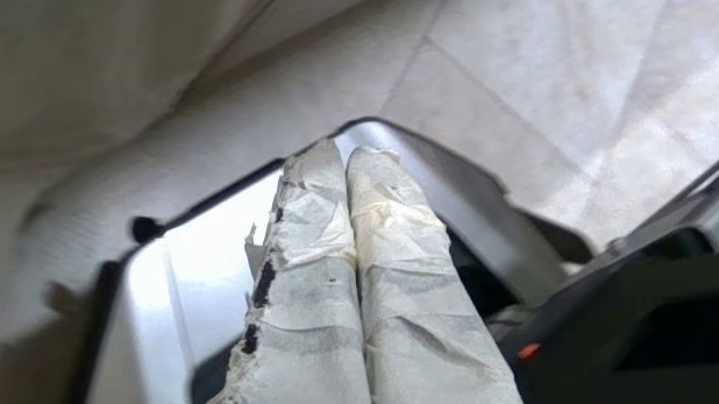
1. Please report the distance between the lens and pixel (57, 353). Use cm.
about 69.0 centimeters
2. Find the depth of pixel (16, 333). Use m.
about 0.674 meters
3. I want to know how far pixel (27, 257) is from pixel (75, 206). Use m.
about 0.068 meters
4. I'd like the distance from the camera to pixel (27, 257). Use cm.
about 69.8 centimeters
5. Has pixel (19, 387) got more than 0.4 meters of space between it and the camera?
yes
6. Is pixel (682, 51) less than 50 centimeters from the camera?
no
